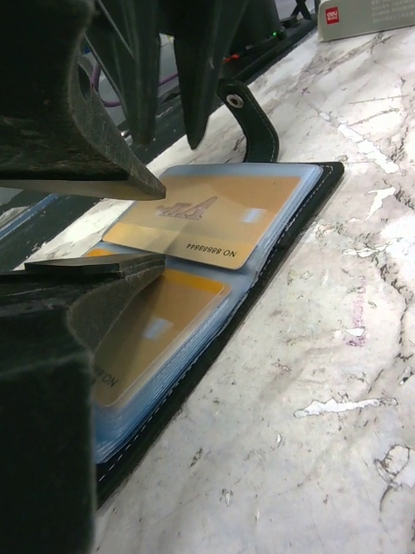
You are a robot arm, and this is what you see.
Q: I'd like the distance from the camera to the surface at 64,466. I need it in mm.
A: ~34mm
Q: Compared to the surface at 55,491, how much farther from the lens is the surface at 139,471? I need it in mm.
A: ~68mm
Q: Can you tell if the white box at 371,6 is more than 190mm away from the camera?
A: yes
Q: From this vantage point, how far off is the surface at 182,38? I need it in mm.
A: ~168mm
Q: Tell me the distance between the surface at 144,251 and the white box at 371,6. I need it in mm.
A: ~296mm
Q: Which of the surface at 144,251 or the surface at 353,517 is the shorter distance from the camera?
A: the surface at 353,517
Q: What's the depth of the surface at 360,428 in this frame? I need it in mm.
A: ~88mm
